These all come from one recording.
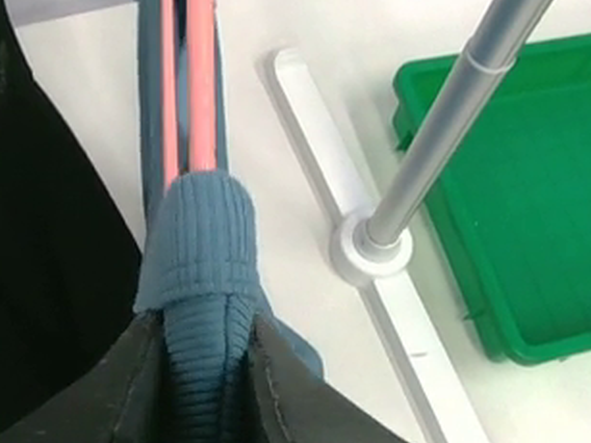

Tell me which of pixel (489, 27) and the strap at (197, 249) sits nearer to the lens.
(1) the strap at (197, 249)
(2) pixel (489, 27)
(1) the strap at (197, 249)
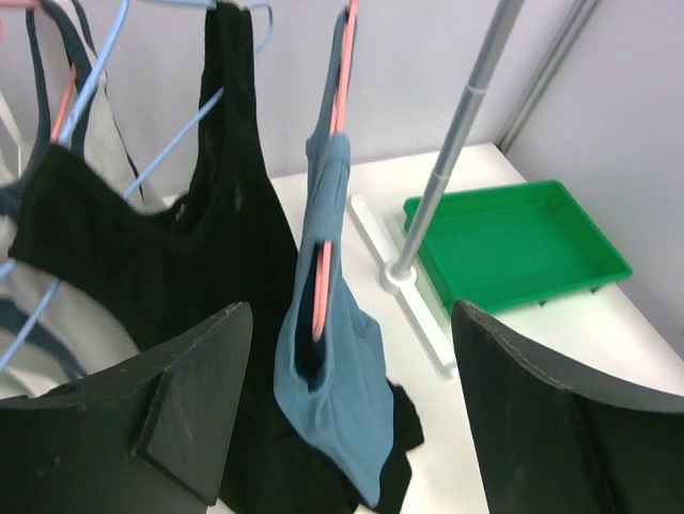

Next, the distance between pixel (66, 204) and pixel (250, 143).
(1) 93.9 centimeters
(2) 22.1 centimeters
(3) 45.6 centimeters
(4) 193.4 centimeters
(2) 22.1 centimeters
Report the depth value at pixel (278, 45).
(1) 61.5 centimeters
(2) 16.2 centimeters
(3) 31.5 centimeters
(1) 61.5 centimeters
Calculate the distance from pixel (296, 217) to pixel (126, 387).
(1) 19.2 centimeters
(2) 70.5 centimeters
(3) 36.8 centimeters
(2) 70.5 centimeters
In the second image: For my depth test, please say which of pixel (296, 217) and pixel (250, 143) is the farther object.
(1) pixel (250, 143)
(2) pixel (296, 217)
(2) pixel (296, 217)
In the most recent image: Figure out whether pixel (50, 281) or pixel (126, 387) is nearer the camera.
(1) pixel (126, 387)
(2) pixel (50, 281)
(1) pixel (126, 387)
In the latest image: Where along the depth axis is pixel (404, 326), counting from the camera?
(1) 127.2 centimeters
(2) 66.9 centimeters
(2) 66.9 centimeters
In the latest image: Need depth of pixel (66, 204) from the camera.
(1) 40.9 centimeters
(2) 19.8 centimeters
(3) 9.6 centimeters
(2) 19.8 centimeters
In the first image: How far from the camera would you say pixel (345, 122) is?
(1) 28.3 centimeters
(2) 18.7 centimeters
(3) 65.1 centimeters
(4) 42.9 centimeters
(3) 65.1 centimeters
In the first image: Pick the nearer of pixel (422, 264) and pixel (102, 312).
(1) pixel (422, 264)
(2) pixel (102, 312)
(2) pixel (102, 312)
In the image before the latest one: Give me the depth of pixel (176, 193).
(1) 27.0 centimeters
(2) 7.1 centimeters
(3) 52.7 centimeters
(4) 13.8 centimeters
(4) 13.8 centimeters
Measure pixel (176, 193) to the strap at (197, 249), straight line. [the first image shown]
1.3 centimeters.
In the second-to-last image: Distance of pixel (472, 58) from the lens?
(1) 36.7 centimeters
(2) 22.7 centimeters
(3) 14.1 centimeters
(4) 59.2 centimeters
(1) 36.7 centimeters
